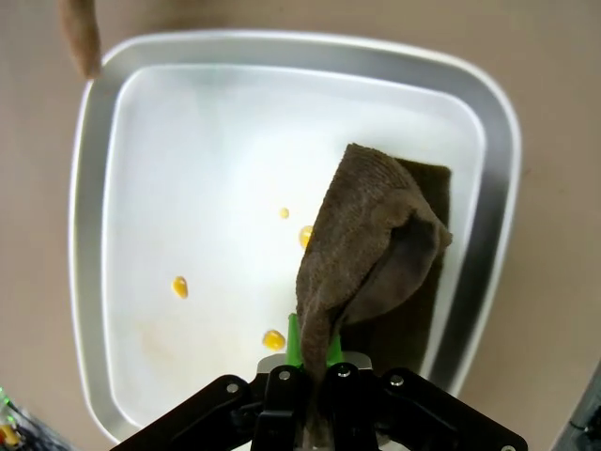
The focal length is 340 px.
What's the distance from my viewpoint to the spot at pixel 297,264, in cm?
About 22.3 cm
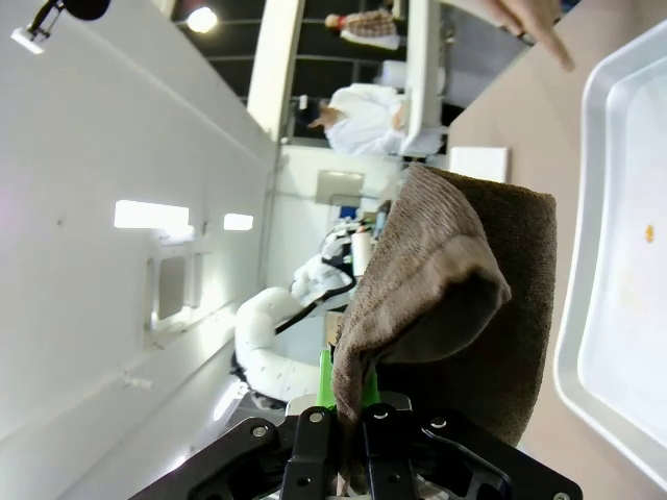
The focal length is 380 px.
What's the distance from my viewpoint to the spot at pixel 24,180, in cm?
About 136.2 cm
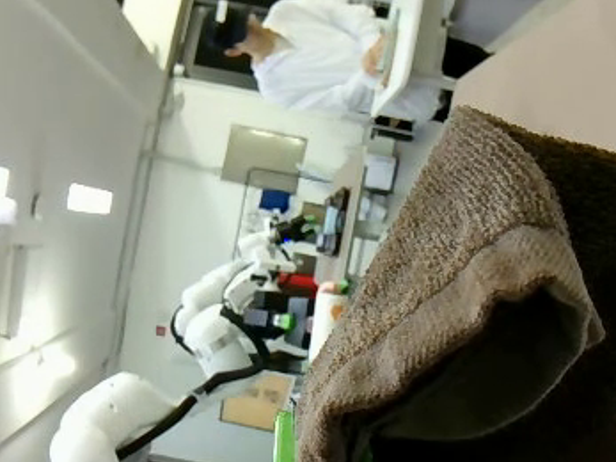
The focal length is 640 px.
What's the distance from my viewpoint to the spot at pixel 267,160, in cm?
About 625.4 cm
